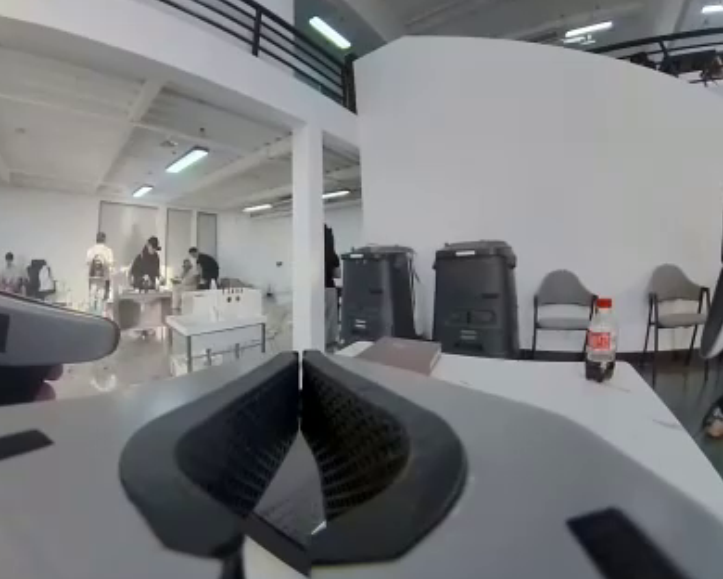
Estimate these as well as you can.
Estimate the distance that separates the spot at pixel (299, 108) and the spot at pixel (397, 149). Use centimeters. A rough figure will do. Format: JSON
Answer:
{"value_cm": 118}
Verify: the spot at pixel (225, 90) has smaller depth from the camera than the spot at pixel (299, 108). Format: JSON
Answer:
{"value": true}
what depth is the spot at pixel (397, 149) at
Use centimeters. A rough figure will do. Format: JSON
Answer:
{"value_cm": 283}
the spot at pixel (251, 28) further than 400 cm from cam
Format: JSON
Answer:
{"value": false}
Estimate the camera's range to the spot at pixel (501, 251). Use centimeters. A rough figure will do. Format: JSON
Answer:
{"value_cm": 189}
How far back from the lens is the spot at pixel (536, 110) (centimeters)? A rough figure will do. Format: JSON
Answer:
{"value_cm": 208}
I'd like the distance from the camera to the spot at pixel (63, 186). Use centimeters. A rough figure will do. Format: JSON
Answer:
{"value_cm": 315}
